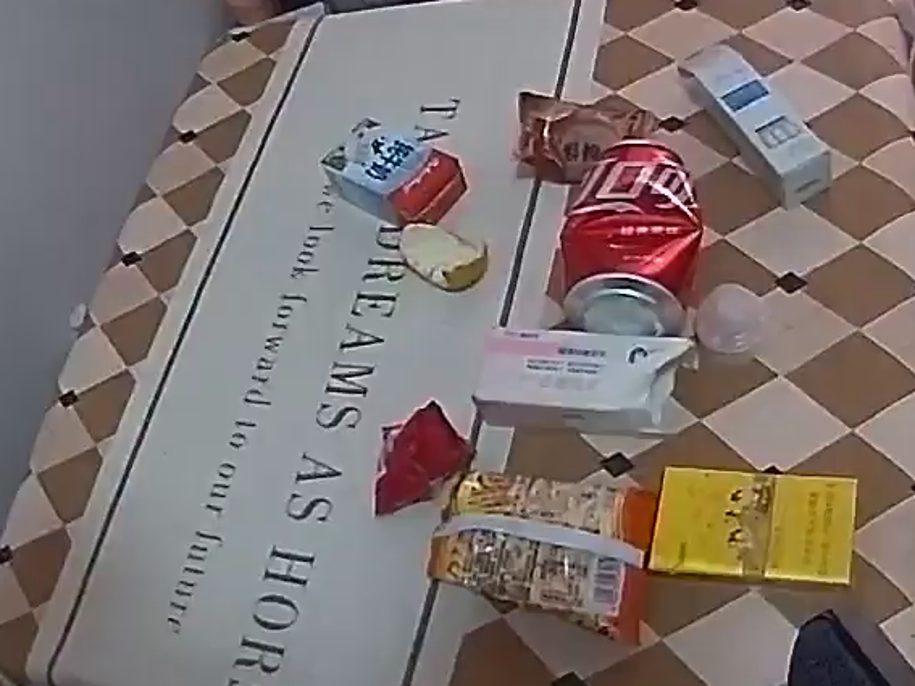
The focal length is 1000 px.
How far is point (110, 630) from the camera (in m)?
0.575
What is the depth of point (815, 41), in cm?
61.2
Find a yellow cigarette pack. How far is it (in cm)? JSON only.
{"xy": [757, 525], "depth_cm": 45.7}
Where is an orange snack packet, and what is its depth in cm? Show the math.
Location: (544, 552)
Edge pixels: (438, 529), (644, 567)
Apparent size = √((644 − 438)² + (567 − 529)²) = 209 px
True size ≈ 10.5 cm
Depth = focal length × true size / apparent size = 1000 × 10.5 / 209 = 50.2 cm
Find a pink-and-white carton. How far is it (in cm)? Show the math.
Location: (580, 375)
Edge pixels: (477, 374), (674, 385)
Apparent size = √((674 − 477)² + (385 − 374)²) = 197 px
True size ≈ 10.5 cm
Depth = focal length × true size / apparent size = 1000 × 10.5 / 197 = 53.3 cm
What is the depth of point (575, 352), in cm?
52.0
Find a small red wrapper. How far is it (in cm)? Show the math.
Location: (415, 457)
Edge pixels: (375, 485), (461, 431)
Apparent size = √((461 − 375)² + (485 − 431)²) = 102 px
True size ≈ 5.6 cm
Depth = focal length × true size / apparent size = 1000 × 5.6 / 102 = 54.9 cm
